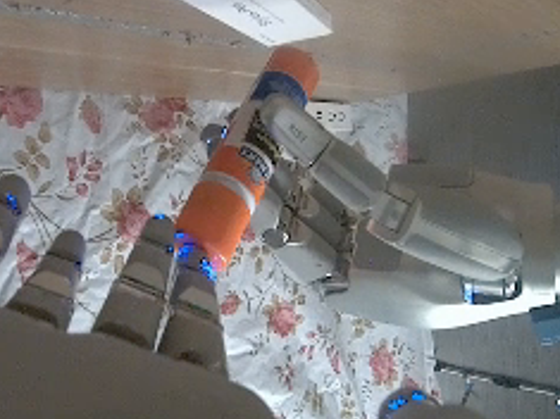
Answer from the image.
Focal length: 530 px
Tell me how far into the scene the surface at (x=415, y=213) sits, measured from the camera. 24.3 cm
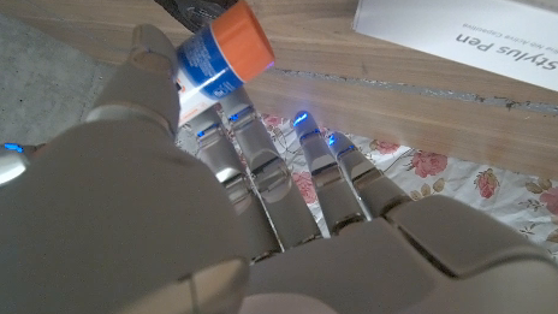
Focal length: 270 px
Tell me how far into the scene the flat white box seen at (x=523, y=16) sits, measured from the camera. 13.2 cm
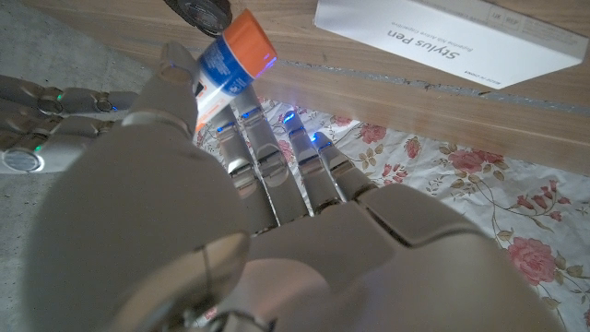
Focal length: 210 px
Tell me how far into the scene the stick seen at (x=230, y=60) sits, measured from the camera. 10.1 cm
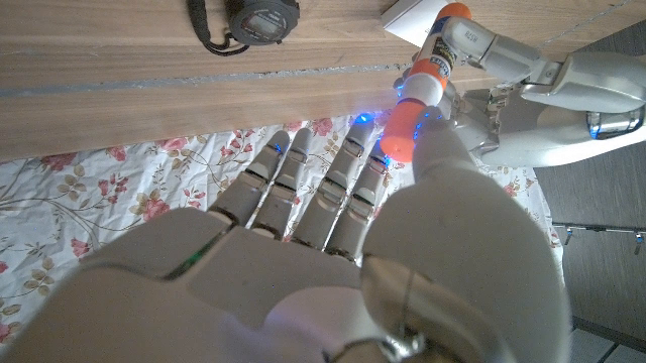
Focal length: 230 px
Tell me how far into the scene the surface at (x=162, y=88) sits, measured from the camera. 30.3 cm
